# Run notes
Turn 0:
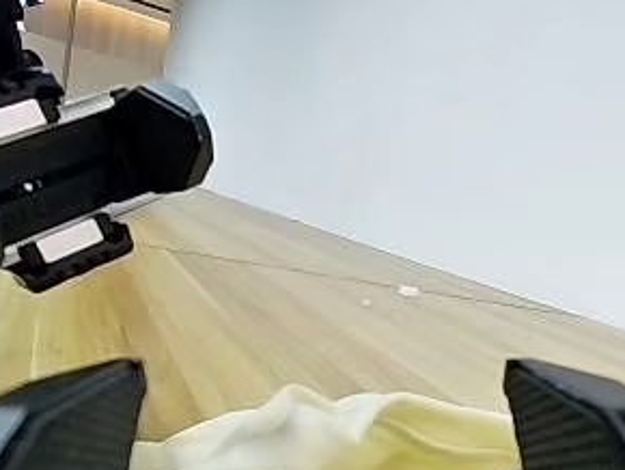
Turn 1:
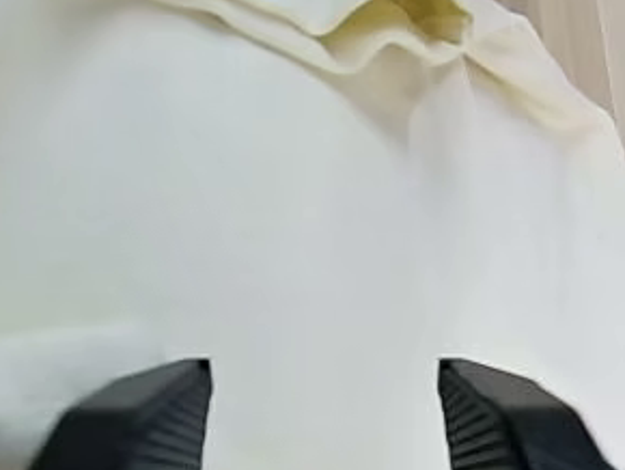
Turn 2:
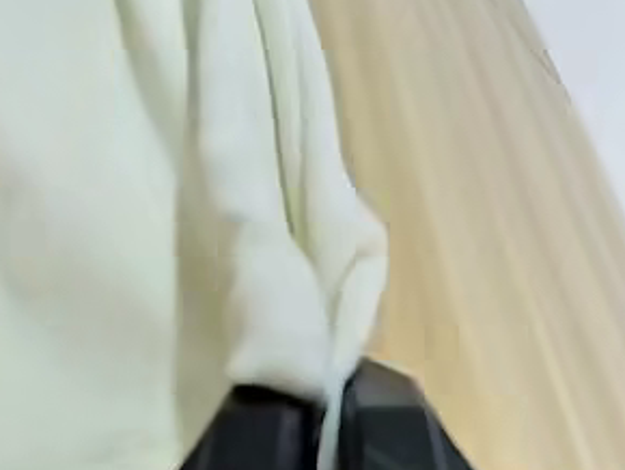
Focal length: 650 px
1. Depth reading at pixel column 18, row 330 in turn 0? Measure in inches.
17.1
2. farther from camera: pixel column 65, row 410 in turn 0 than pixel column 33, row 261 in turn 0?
No
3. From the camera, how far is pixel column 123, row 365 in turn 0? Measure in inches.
3.5
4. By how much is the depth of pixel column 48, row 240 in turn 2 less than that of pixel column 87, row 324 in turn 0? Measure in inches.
11.6
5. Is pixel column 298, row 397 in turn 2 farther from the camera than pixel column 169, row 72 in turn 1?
No
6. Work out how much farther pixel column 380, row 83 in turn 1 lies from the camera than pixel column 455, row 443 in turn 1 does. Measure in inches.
5.6
